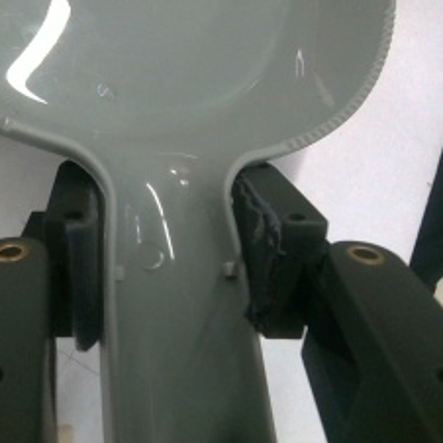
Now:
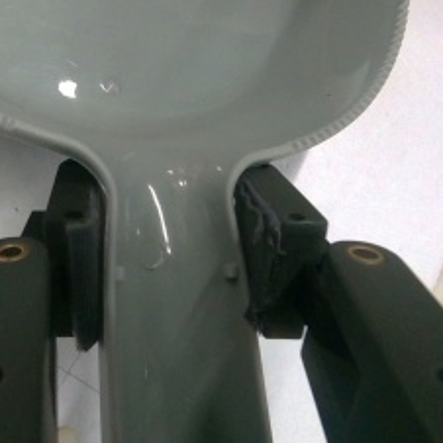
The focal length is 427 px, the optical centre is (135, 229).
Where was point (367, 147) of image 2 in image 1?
[330, 161]
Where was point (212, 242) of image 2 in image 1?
moved
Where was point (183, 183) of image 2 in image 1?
moved
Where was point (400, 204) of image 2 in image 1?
[367, 208]
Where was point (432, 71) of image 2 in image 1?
[385, 94]
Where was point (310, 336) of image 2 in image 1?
on the gripper
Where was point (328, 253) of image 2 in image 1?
on the gripper
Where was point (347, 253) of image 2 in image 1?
on the gripper
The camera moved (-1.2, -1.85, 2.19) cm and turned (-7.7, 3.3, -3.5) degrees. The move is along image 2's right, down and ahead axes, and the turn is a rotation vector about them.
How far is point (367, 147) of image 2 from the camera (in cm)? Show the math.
Match in image 1: (330, 161)
Lens distortion: small
Corrected for the turn = (330, 161) rotated by (7.7, -3.3, 3.5) degrees = (312, 115)
Shift in x = 312 − 367 = -55 px
Pixels from centre = 312 − 135 = 177 px
Depth = (focal length × move right − pixels from centre × move ahead) ÷ shift = (427 × (-1.2) − 177 × 2.19) ÷ (-55) = (-512.4 − 387.63) ÷ (-55) = -900.03 ÷ (-55) = 16.4 cm
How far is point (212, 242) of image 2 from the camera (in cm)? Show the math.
Match in image 1: it moved, so can't triangulate
Depth by eye ≈ 9.2 cm
